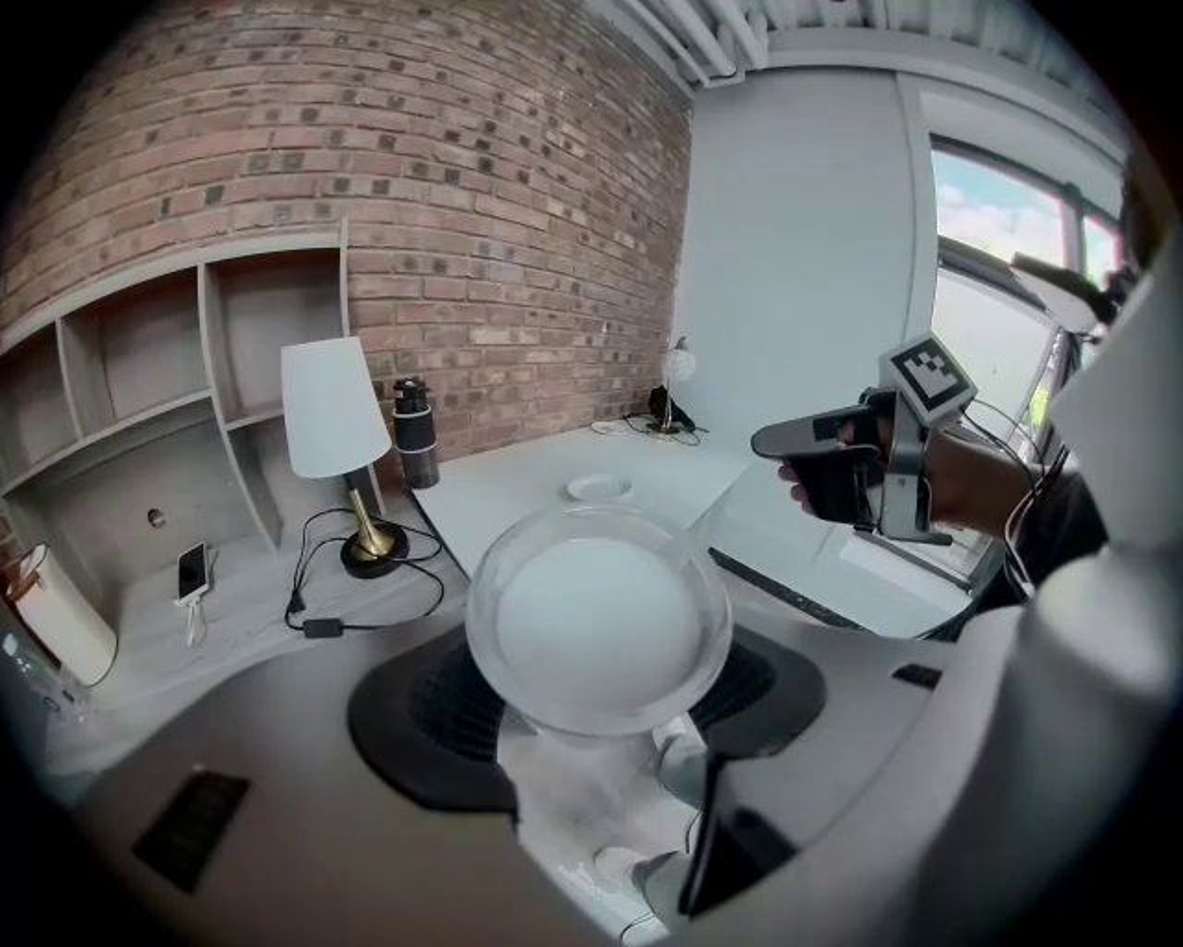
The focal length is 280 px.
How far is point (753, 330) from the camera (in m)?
1.097
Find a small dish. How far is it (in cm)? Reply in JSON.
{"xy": [597, 487], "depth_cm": 70.4}
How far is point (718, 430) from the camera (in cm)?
133.1
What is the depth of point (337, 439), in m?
0.295
